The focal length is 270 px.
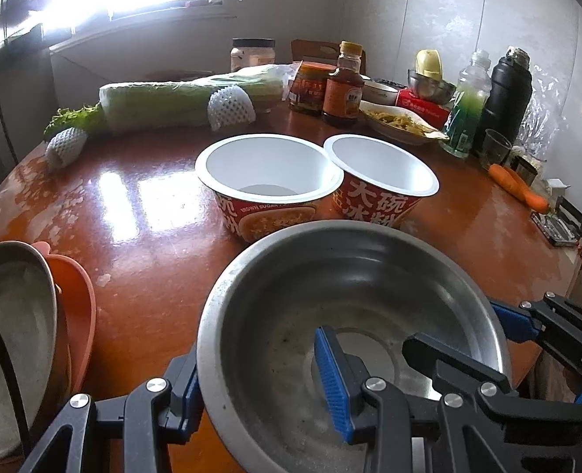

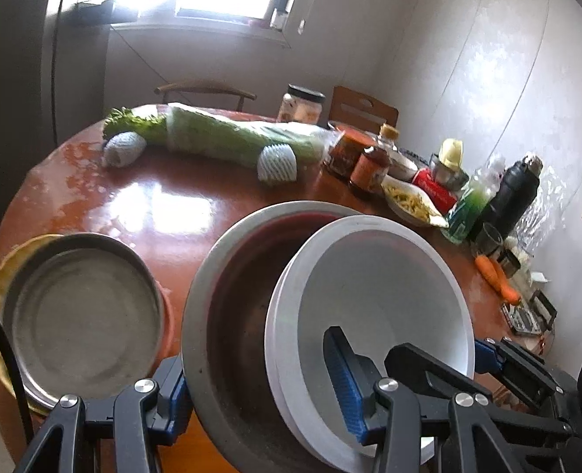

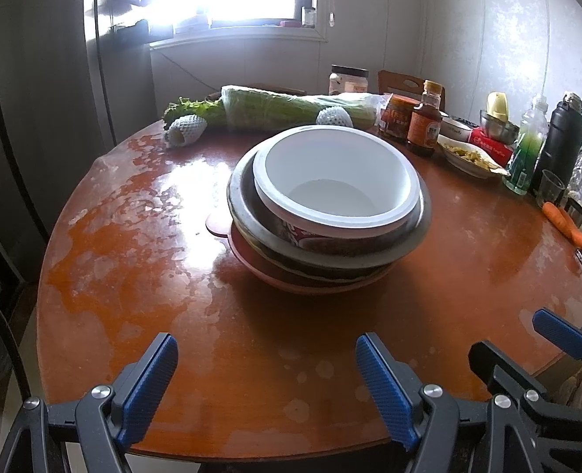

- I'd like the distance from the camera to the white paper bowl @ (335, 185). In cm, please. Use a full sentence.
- The white paper bowl @ (335, 185) sits 22 centimetres from the camera.
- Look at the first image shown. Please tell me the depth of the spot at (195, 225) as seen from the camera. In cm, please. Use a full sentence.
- The spot at (195, 225) appears at a camera distance of 21 centimetres.
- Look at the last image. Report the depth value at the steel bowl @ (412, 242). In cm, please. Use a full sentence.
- The distance between the lens and the steel bowl @ (412, 242) is 15 centimetres.
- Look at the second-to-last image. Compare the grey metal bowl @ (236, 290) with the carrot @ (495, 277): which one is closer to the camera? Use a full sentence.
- Between the grey metal bowl @ (236, 290) and the carrot @ (495, 277), the one more in the foreground is the grey metal bowl.
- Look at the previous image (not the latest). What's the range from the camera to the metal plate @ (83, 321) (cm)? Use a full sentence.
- The depth of the metal plate @ (83, 321) is 15 centimetres.
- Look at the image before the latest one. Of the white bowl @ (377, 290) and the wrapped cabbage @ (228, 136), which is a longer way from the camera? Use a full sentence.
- Looking at the white bowl @ (377, 290) and the wrapped cabbage @ (228, 136), the one further back is the wrapped cabbage.
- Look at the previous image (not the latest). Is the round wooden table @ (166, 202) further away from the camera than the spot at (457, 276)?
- no
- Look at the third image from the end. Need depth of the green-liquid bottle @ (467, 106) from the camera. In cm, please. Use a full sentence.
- The camera sees the green-liquid bottle @ (467, 106) at a depth of 38 centimetres.
